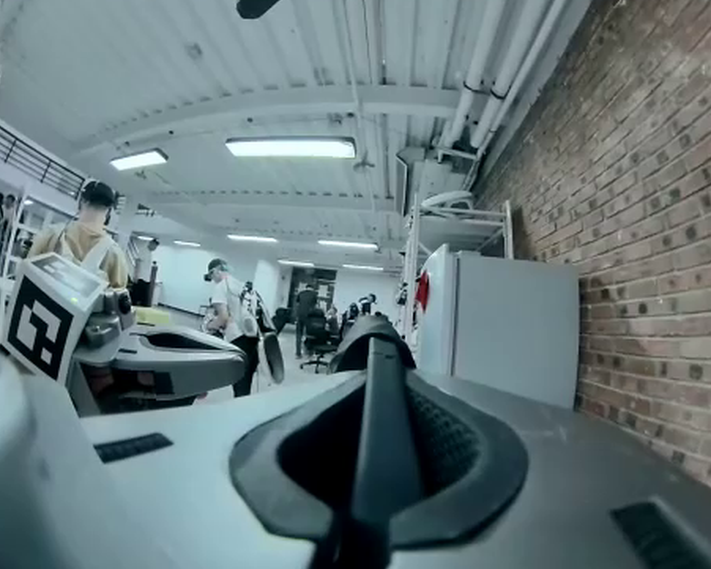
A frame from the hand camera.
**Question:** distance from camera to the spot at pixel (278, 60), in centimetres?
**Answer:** 128.8 cm.

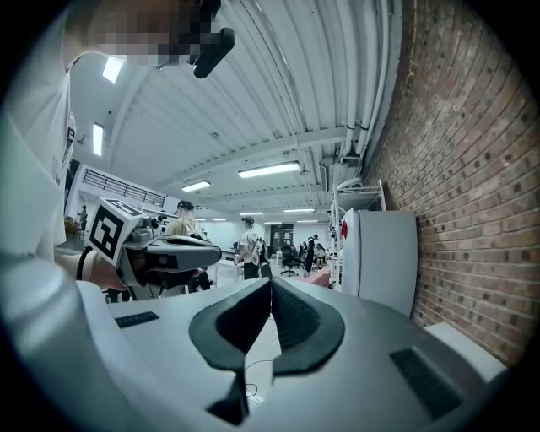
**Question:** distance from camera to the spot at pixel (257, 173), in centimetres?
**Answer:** 236.9 cm.

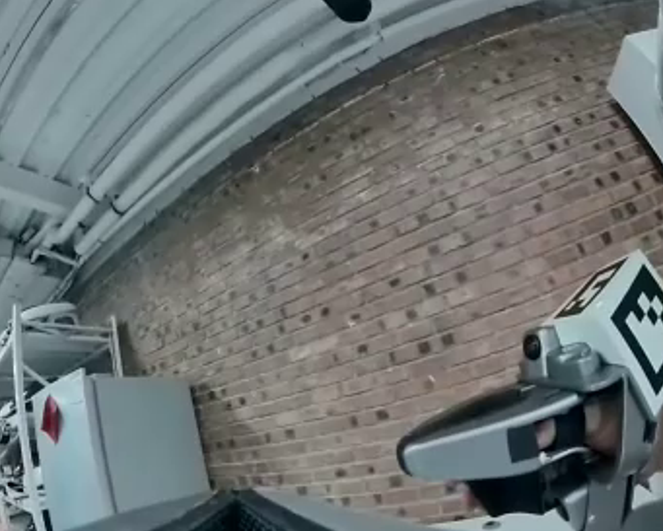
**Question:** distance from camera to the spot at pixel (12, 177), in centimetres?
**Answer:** 108.0 cm.

